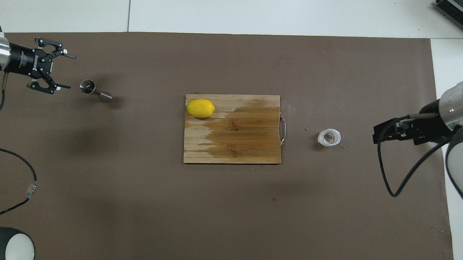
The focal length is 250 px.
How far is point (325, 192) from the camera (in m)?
0.855
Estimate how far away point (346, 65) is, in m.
0.921
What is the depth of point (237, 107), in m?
0.876
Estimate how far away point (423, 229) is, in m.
0.849
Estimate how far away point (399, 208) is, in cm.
85.3
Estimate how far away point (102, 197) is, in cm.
83.3
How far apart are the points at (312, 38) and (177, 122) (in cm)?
59.3
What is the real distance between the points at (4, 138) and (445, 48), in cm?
163.1
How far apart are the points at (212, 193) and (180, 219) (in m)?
0.137
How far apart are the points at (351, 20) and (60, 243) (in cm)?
130.0
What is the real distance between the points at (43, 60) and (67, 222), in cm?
51.8
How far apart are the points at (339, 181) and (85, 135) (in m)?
0.894
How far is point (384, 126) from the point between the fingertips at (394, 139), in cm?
10.4
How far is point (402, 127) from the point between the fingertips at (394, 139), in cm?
11.3
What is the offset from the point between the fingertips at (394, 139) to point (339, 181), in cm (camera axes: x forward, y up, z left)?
30.7, -15.6, -1.1
